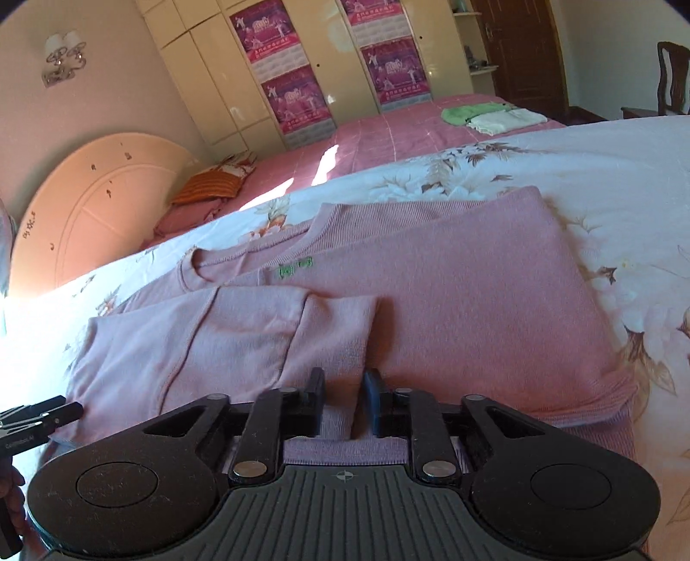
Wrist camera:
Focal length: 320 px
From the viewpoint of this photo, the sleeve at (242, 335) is 0.22 metres away.
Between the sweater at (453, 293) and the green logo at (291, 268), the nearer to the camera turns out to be the sweater.
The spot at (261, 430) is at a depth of 0.07 metres.
